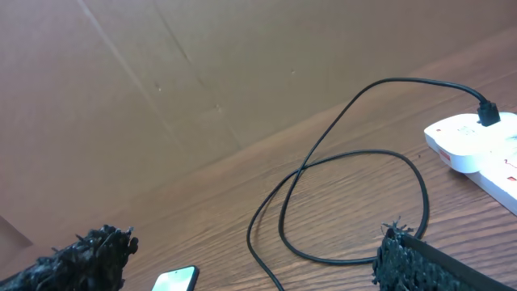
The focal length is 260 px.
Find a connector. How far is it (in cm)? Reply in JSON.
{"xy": [487, 110], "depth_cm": 24.6}
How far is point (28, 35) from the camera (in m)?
0.581
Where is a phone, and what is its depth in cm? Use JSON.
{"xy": [183, 274], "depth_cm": 37.5}
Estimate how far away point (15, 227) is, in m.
0.866
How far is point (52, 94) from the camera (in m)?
0.641
